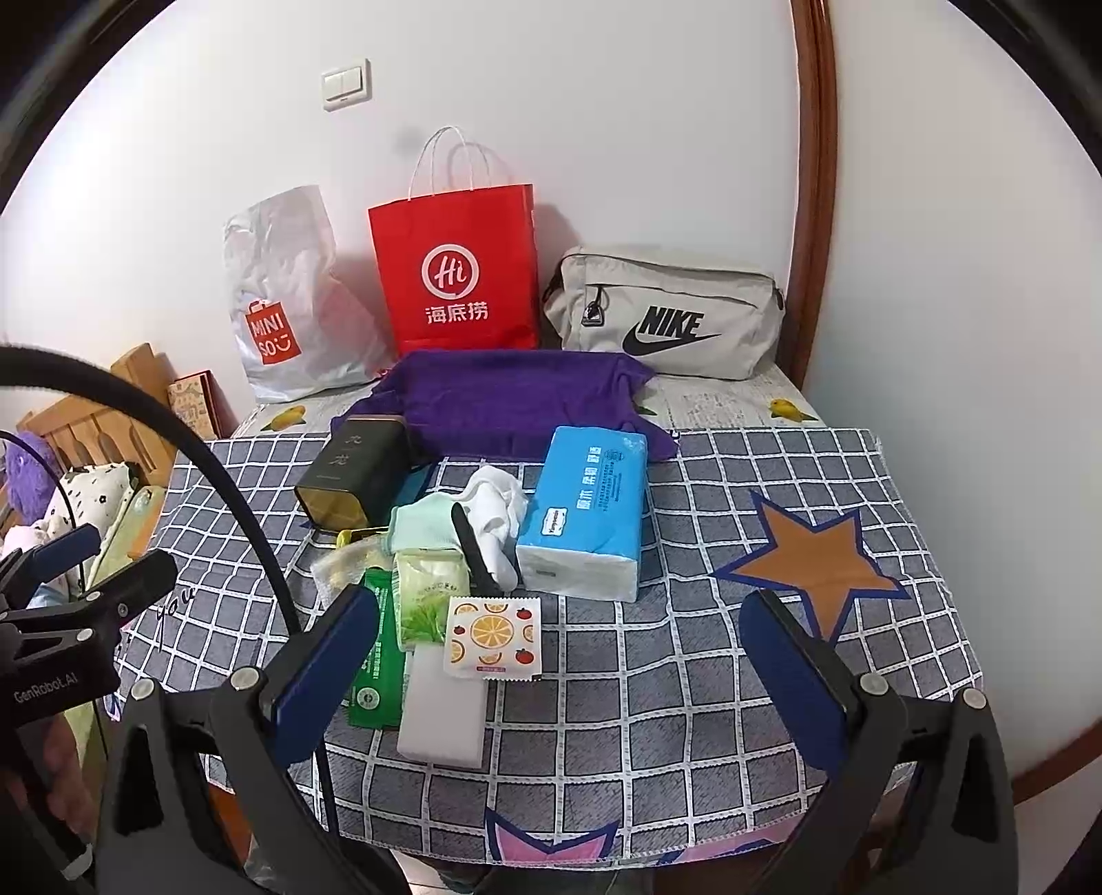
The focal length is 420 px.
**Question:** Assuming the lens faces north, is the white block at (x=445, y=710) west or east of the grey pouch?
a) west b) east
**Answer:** a

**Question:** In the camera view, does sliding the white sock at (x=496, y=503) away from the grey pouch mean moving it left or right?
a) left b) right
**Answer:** a

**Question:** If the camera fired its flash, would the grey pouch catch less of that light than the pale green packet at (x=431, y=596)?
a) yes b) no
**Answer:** a

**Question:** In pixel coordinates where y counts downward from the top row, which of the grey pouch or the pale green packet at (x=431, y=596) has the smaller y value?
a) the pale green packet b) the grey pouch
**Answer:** b

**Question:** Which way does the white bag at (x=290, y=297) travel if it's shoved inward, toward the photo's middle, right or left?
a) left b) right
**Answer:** b

